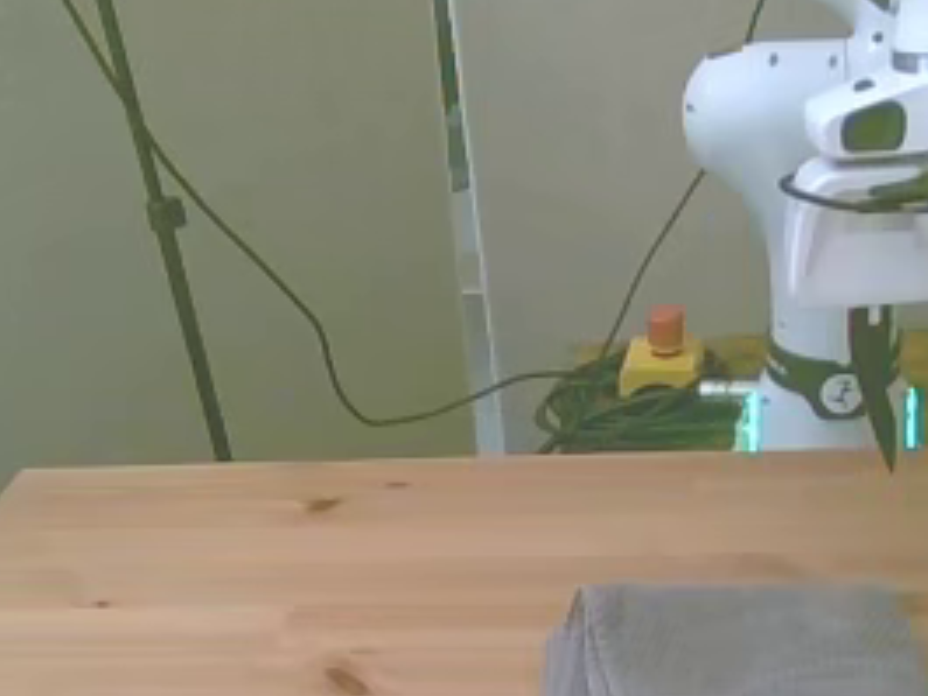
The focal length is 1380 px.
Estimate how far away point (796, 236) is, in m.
0.701
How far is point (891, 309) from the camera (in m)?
0.729
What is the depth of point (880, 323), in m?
0.733
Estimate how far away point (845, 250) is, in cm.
70.8
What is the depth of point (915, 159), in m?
0.671
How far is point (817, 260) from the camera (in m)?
0.709
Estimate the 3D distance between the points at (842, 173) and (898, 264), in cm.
5.9
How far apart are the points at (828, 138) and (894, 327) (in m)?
0.113
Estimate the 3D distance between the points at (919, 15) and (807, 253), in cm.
12.3
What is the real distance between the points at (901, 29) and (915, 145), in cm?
5.7
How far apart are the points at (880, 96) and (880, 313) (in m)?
0.111
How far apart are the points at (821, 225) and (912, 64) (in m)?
0.087
